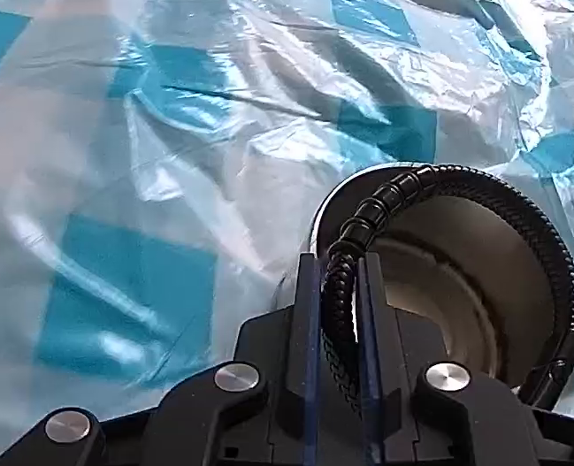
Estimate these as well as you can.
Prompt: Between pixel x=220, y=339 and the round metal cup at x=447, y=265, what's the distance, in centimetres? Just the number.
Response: 8.5

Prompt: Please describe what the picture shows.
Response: A black gripper holds a black braided loop over a round metal cup, which stands on a shiny blue and white patterned covering.

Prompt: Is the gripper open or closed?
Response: Nearly closed, around an object.

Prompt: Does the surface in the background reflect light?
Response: Yes, it shows bright reflections.

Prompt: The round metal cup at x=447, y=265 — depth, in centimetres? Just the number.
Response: 19.4

